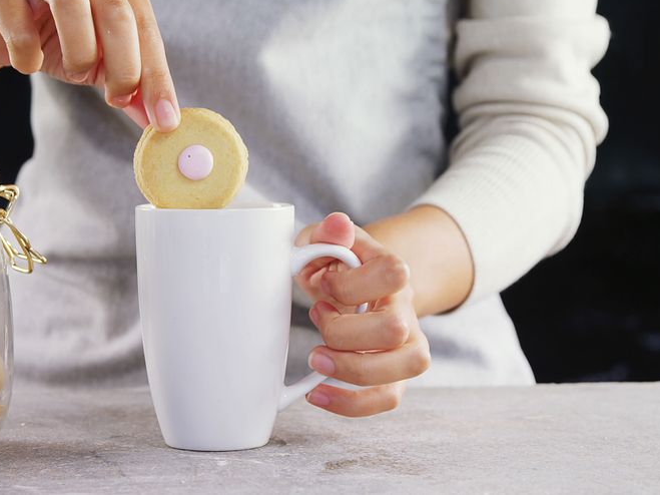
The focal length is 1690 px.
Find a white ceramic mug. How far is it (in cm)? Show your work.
Pixel: (220, 319)
Edge pixels: (213, 451), (222, 210)
Apparent size = √((222 − 213)² + (451 − 210)²) = 241 px
True size ≈ 12.5 cm
Depth = focal length × true size / apparent size = 1690 × 12.5 / 241 = 87.7 cm
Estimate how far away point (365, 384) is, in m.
0.913
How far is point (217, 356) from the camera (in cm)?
88.1
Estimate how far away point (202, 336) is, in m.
0.878
